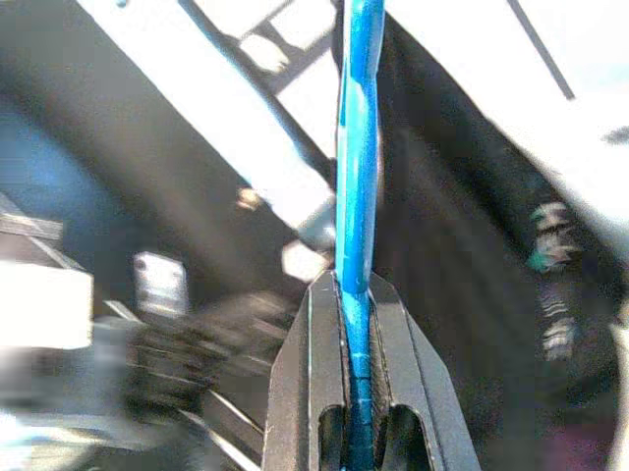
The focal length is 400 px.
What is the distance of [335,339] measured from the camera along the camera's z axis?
0.257ft

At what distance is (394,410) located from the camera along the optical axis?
68 mm

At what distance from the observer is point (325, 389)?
0.07m

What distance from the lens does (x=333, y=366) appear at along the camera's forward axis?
0.07 m

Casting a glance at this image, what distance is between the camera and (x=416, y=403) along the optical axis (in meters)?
0.07
